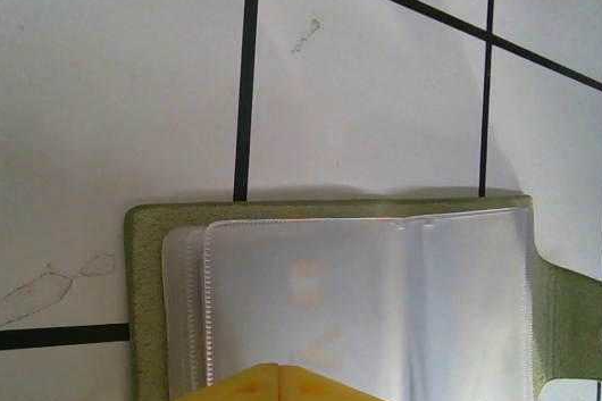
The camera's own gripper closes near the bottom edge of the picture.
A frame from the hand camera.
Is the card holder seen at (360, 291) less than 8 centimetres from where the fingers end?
yes

